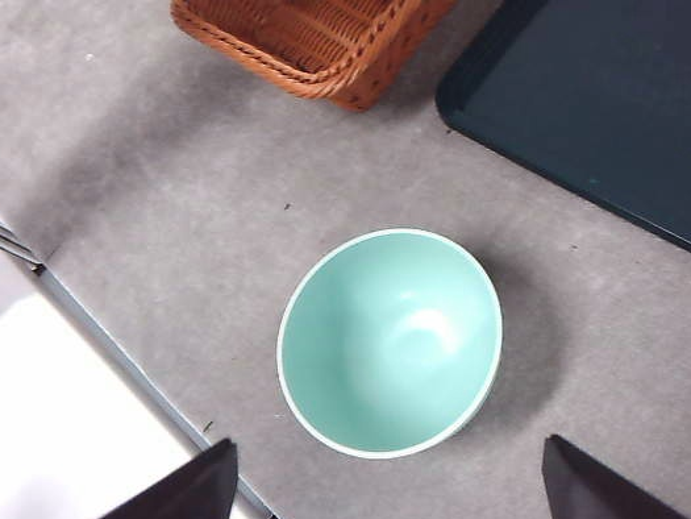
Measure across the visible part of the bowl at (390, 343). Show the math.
True size ≈ 12.1 cm
Edge pixels: (389, 229), (389, 459)
Size in the image = 459 - 229 = 230 px
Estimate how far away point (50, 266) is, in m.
0.478
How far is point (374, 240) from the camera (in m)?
0.322
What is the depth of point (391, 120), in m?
0.411
